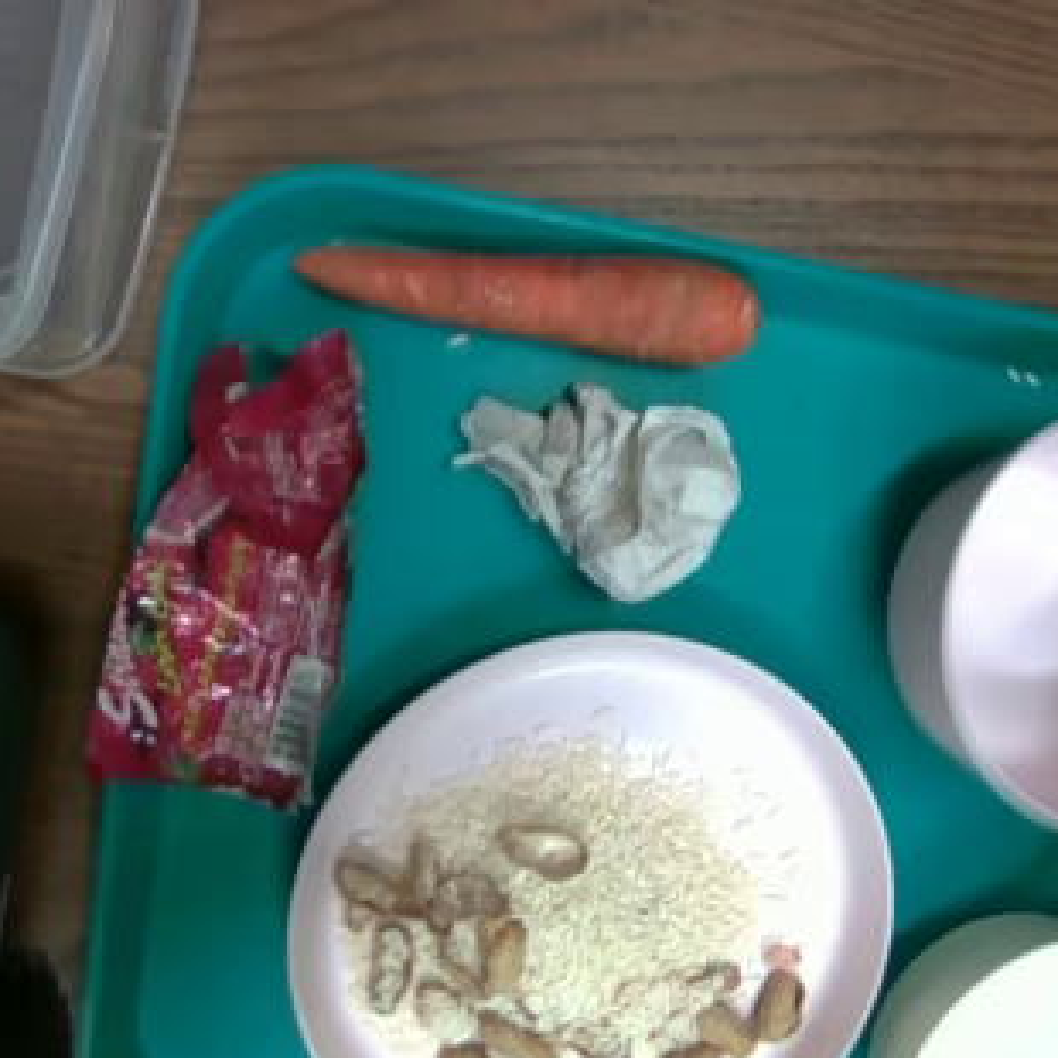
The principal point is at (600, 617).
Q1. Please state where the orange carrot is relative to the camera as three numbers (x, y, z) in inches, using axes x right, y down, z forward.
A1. 0.5, -3.3, 12.0

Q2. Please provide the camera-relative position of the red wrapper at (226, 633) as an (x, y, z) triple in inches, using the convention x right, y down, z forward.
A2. -4.0, 0.2, 11.9

